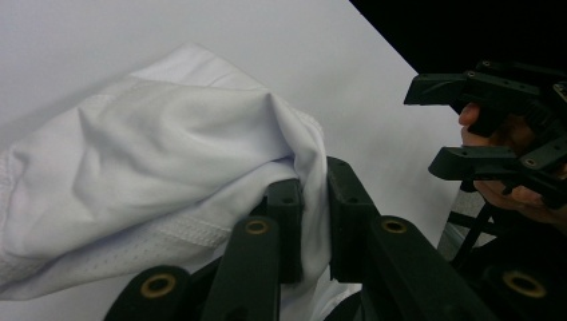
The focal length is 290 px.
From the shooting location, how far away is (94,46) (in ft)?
0.722

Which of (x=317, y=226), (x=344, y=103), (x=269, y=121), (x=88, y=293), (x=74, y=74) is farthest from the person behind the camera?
(x=344, y=103)

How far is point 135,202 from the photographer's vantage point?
9.6 centimetres

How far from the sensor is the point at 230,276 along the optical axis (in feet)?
0.180

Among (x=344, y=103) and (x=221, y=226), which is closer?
(x=221, y=226)

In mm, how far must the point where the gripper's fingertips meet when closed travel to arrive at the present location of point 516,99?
181

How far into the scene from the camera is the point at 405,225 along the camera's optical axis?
7.0cm

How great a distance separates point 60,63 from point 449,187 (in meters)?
0.408

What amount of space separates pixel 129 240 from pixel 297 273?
0.213ft

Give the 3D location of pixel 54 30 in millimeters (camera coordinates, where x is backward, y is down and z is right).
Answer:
(-211, -96, -167)

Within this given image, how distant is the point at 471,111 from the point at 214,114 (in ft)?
0.673

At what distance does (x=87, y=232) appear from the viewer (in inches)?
3.75

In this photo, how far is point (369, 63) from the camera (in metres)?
0.385

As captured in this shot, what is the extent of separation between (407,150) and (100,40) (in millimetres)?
326

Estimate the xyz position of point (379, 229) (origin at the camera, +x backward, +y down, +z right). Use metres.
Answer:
(-0.069, 0.017, 0.023)

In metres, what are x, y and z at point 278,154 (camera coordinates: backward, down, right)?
(-0.105, -0.002, -0.001)

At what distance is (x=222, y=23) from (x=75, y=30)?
0.129 meters

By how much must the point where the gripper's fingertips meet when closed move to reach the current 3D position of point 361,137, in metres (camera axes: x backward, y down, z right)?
(-0.206, -0.032, 0.077)

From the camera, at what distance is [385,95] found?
0.372 meters

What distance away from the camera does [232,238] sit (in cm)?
6.6

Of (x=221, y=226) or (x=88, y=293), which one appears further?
(x=88, y=293)

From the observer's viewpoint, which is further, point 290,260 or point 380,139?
point 380,139

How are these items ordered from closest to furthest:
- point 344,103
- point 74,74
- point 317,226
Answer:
point 317,226, point 74,74, point 344,103

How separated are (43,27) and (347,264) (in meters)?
0.262

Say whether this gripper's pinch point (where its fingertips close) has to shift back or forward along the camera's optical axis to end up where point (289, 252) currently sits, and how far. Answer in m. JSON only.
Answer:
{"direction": "back", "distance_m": 0.035}

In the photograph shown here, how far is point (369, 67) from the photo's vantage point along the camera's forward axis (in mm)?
381

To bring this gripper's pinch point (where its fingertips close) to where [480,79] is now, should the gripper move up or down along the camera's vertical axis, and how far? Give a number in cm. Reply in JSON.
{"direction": "up", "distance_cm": 6.3}
